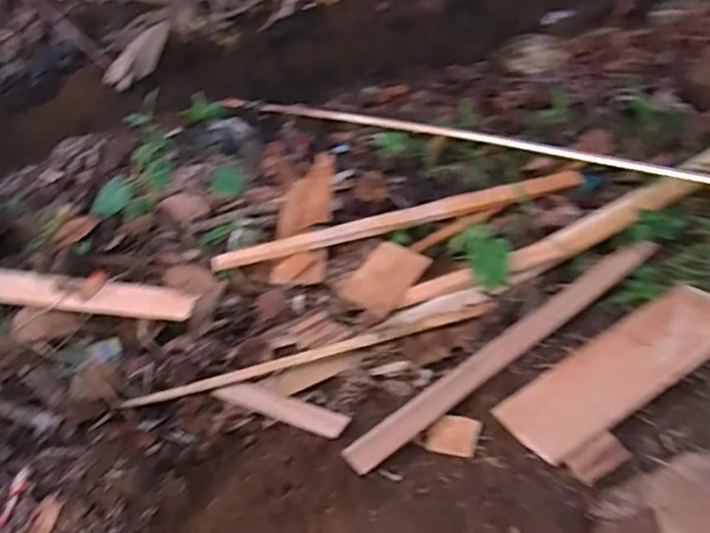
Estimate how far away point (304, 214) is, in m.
1.22
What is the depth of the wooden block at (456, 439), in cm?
78.5
